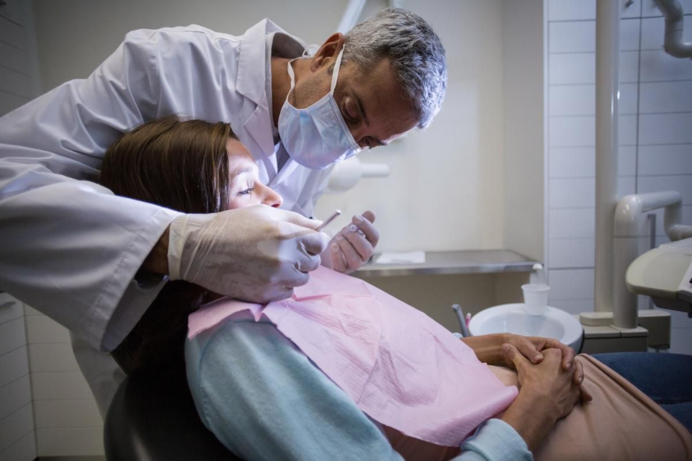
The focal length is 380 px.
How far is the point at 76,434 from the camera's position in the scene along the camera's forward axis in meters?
2.23

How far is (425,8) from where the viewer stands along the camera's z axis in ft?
7.44

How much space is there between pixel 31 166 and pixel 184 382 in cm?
52

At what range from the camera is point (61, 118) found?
0.91 metres

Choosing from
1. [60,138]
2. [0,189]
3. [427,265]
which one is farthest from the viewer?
[427,265]

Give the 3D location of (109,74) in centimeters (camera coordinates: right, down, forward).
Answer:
(-62, -41, 99)

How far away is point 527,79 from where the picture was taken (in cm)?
207

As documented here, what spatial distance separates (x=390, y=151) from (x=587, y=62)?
112 centimetres

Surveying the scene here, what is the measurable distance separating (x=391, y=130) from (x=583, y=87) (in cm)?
151

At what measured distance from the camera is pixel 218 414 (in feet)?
1.78

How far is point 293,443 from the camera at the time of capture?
1.70ft

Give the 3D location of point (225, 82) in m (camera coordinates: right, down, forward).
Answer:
(-0.37, -0.45, 1.15)

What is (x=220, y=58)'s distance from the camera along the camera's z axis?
1.15 meters

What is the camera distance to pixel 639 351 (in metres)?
1.40

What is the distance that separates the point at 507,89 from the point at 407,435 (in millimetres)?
2218

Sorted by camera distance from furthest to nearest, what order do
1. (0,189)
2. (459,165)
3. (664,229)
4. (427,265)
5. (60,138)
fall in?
(459,165), (427,265), (664,229), (60,138), (0,189)

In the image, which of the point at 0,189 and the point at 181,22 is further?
the point at 181,22

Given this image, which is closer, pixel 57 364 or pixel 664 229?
pixel 664 229

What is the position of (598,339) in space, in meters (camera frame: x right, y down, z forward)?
(0.92, 0.40, 1.38)

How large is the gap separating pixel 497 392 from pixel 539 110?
5.51 ft

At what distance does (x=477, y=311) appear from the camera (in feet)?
8.10

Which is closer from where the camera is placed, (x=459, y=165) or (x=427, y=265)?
(x=427, y=265)

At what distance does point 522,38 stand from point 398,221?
1.24 metres
